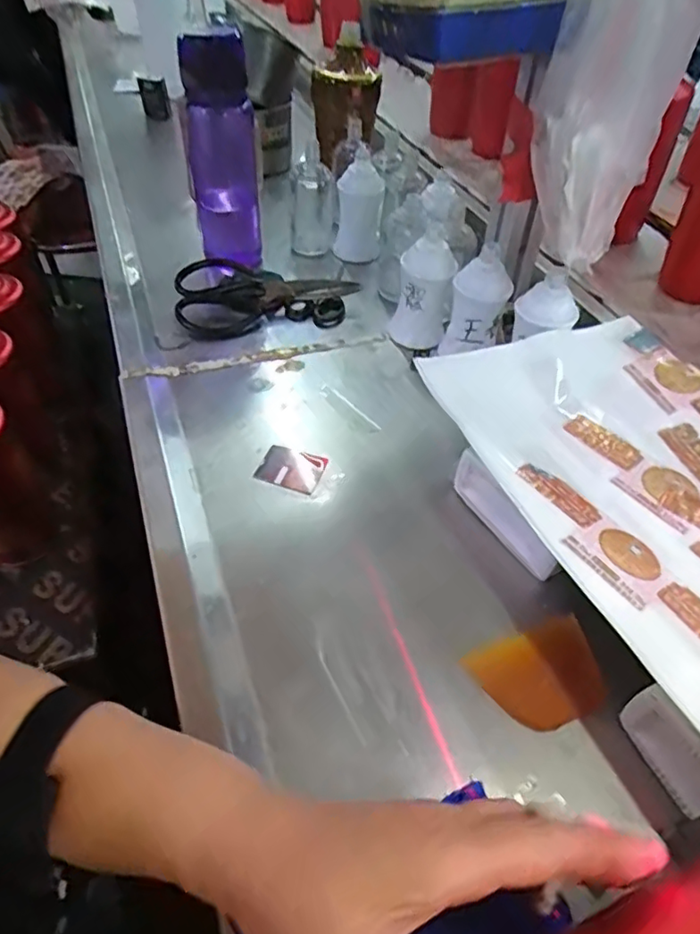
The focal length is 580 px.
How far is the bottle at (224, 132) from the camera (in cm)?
63.2
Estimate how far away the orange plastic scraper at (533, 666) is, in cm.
37.5
